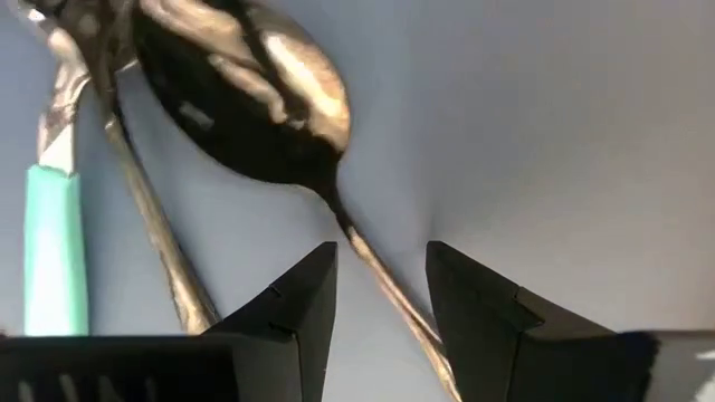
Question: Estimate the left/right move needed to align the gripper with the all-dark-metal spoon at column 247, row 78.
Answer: left by 1.5 inches

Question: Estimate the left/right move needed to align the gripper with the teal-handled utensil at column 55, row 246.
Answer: left by 4.0 inches

